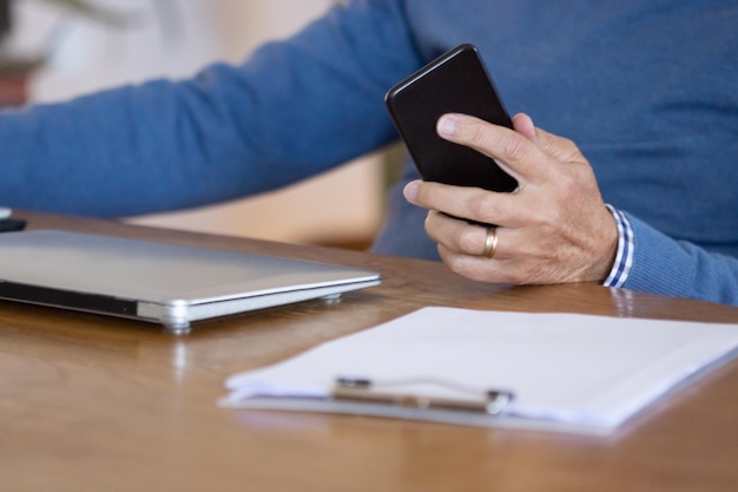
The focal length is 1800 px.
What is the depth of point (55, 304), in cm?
138.1
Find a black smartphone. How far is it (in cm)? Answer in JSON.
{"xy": [443, 98], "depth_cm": 148.8}
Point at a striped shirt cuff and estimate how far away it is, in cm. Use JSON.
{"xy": [623, 250], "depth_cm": 158.7}
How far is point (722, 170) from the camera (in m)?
1.883
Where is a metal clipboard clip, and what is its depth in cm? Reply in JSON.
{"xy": [419, 401], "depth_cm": 114.7}
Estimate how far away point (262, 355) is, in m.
1.279
